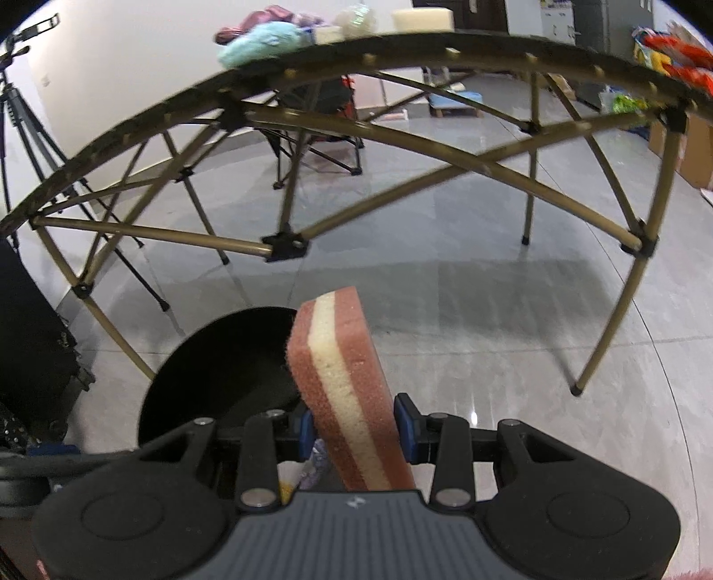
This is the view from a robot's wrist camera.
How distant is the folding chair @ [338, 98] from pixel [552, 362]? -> Just about 1188 millimetres.
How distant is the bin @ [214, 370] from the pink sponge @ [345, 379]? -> Just about 298 millimetres.
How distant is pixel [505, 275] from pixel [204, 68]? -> Just about 1974 millimetres.
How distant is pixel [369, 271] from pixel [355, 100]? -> Just about 1365 millimetres.
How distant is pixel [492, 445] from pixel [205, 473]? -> Just about 80 millimetres.
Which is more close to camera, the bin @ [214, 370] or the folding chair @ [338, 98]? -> The bin is in front.
